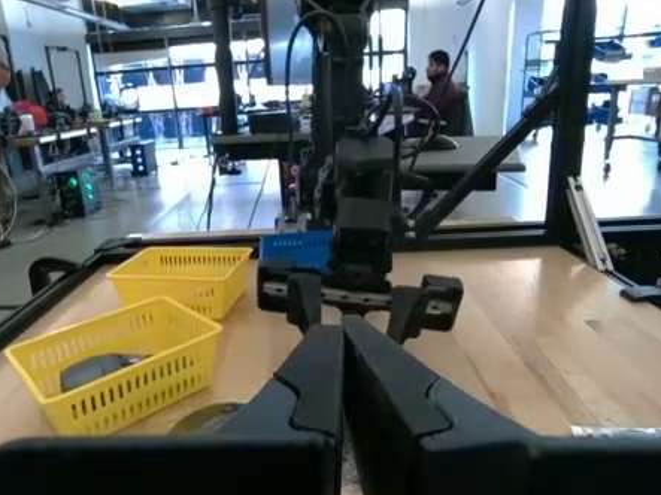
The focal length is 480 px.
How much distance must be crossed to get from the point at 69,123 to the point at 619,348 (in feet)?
13.730

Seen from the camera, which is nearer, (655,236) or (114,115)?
(655,236)

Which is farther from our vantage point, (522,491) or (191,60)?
(191,60)

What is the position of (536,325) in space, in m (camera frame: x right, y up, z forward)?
(0.217, -0.083, 0.531)

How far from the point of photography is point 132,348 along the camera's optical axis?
1.524 feet

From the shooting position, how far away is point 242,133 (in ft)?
4.328

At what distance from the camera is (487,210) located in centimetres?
108.0

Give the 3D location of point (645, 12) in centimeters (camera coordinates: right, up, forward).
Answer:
(229.2, 172.1, 372.4)

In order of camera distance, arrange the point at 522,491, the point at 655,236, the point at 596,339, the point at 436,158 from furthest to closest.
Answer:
the point at 436,158 > the point at 655,236 > the point at 596,339 > the point at 522,491

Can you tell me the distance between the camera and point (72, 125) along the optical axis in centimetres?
369.8

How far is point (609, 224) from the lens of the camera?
2.629 ft

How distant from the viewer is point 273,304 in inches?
17.68

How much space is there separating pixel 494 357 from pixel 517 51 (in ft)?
14.197

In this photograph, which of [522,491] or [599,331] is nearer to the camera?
[522,491]

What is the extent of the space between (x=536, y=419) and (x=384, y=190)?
228 millimetres

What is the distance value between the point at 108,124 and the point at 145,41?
91.5 cm

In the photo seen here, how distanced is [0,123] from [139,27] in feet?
5.212

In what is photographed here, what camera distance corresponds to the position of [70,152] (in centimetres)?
391.7

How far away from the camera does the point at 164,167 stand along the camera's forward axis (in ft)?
14.513

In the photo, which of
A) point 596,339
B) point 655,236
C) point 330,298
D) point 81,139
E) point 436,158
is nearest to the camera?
point 330,298

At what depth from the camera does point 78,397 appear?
1.104 feet

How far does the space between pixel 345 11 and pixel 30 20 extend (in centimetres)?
470.1

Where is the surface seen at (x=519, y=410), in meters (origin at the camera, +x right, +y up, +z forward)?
(0.150, -0.131, 0.398)
